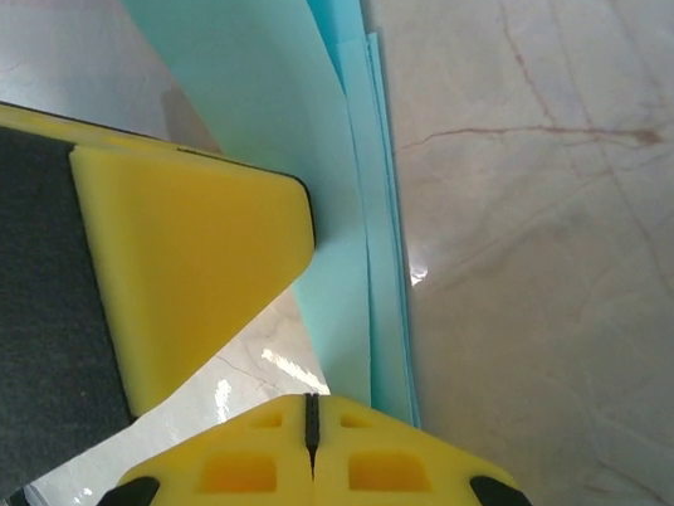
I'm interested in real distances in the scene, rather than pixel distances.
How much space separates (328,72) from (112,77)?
6.9 cm

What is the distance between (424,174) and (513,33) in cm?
2.2

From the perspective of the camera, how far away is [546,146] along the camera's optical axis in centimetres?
6.2

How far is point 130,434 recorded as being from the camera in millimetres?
180

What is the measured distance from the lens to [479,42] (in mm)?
63

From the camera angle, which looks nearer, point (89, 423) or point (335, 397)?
point (89, 423)

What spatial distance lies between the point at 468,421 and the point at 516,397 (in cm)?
1.0

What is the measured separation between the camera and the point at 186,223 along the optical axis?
0.208ft

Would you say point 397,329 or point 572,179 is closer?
point 572,179

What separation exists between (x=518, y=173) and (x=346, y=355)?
0.047 meters

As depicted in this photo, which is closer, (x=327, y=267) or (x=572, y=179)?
(x=572, y=179)

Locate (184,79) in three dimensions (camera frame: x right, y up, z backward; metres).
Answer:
(-0.030, 0.034, -0.095)

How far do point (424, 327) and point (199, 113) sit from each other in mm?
59

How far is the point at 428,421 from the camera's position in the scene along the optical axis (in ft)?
0.288

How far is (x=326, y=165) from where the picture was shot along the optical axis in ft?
0.275

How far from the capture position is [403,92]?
0.236 ft

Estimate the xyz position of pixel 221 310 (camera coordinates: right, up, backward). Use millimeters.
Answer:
(-16, -8, -69)

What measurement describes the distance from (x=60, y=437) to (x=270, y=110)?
5.9 cm

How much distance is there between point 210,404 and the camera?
0.134 m

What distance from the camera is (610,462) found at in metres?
0.070

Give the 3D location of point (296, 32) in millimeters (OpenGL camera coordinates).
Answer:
(-7, 36, -78)
